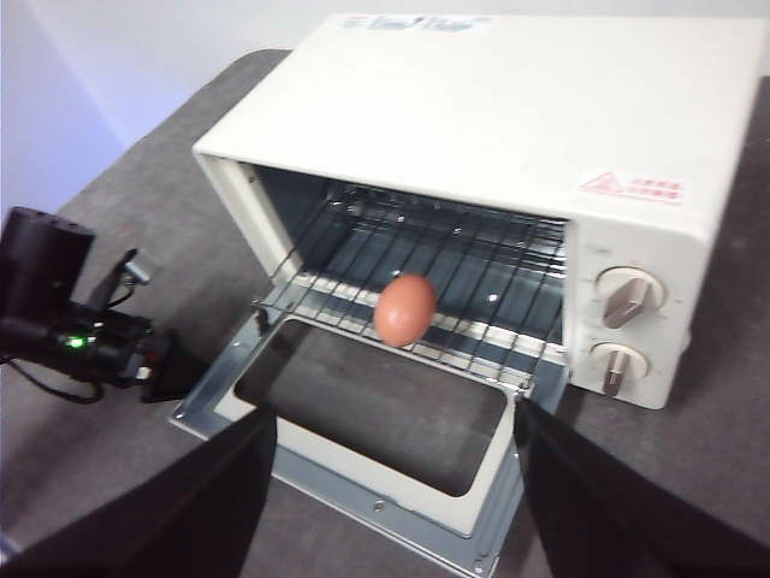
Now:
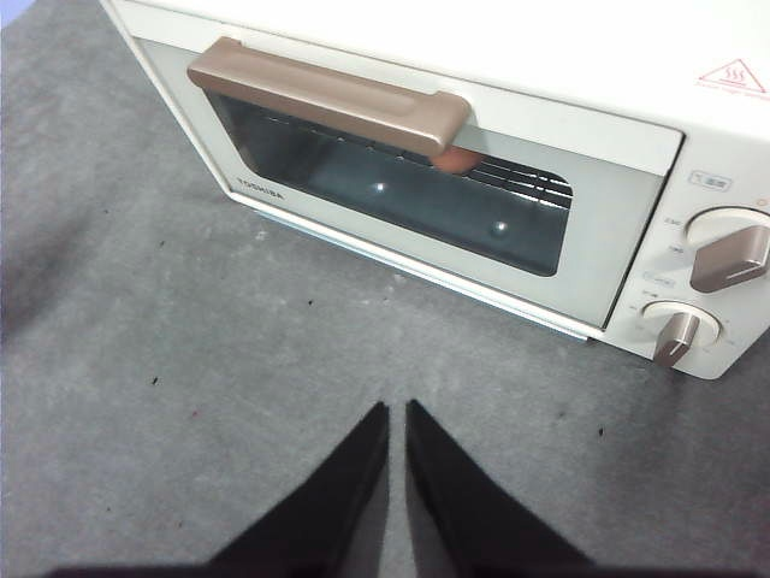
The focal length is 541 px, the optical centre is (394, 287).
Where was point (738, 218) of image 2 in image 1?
[624, 274]
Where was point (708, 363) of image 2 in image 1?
[650, 393]
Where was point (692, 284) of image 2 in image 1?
[605, 323]
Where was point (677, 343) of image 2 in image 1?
[612, 373]
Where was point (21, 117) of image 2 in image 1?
[114, 239]
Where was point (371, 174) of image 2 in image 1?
[391, 262]
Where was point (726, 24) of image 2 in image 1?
[601, 150]
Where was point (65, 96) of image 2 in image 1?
[150, 222]
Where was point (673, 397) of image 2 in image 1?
[637, 429]
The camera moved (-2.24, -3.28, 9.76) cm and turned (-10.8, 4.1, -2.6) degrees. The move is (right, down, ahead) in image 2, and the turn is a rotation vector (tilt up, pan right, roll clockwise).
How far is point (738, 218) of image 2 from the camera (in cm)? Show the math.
Match in image 1: (624, 274)
Lens distortion: small
With the camera's turn undone = (624, 274) rotated by (10.8, -4.1, 2.6) degrees = (586, 182)
Shift in x = 586 - 738 = -152 px
Pixels from centre = 586 - 394 = 192 px
Depth = (focal length · move right - pixels from centre · move ahead) / shift = (541 · (-2.24) - 192 · 9.76) / (-152) = (-1211.84 - 1873.92) / (-152) = -3085.76 / (-152) = 20.3 cm
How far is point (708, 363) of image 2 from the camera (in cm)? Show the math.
Match in image 1: (650, 393)
Lens distortion: small
With the camera's turn undone = (650, 393) rotated by (10.8, -4.1, 2.6) degrees = (597, 298)
Shift in x = 597 - 708 = -111 px
Pixels from centre = 597 - 394 = 203 px
Depth = (focal length · move right - pixels from centre · move ahead) / shift = (541 · (-2.24) - 203 · 9.76) / (-111) = (-1211.84 - 1981.28) / (-111) = -3193.12 / (-111) = 28.8 cm
